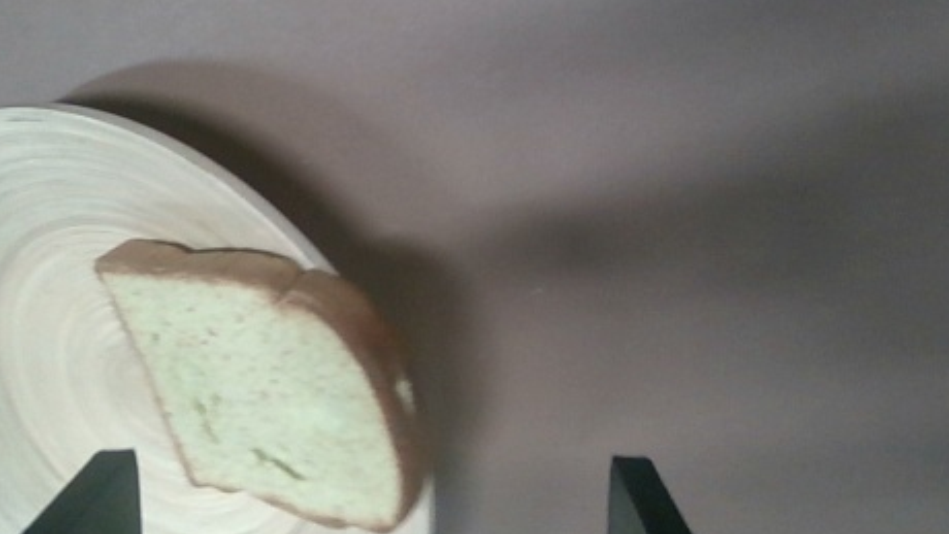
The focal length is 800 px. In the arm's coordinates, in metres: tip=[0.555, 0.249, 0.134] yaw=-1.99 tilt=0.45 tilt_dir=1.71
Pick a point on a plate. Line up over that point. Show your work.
Plate: at (1, 357)
Spot straight below the gripper: (546, 226)
Offset right in the image ≈ -0.272 m
Offset up in the image ≈ -0.105 m
Image right, in the arm's axes = (cos(yaw), sin(yaw)) = (cos(-1.99), sin(-1.99)) = (-0.407, -0.913)
Image up, in the arm's axes = (-sin(yaw), cos(yaw)) = (0.913, -0.407)
Move = offset right × image right + offset up × image up = -0.272 × (-0.407, -0.913) + (-0.105) × (0.913, -0.407) = (0.015, 0.291) m
New position = tip + move = (0.555, 0.249) + (0.015, 0.291) = (0.570, 0.540) m
Distance to move = √(0.015² + 0.291²) = 0.291 m
Lined up already (within 0.02 m)? 0.291 ≥ 0.02, so no
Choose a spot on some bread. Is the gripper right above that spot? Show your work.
Bread: at (275, 365)
Spot straight below the gripper: (546, 226)
Offset right in the image ≈ -0.087 m
Offset up in the image ≈ -0.050 m
Image right, in the arm's axes = (cos(yaw), sin(yaw)) = (cos(-1.99), sin(-1.99)) = (-0.407, -0.913)
Image up, in the arm's axes = (-sin(yaw), cos(yaw)) = (0.913, -0.407)
Move = offset right × image right + offset up × image up = -0.087 × (-0.407, -0.913) + (-0.050) × (0.913, -0.407) = (-0.010, 0.100) m
New position = tip + move = (0.555, 0.249) + (-0.010, 0.100) = (0.545, 0.349) m
Distance to move = √((-0.010)² + 0.100²) = 0.100 m
Lined up (within 0.02 m)? 0.100 ≥ 0.02, so no
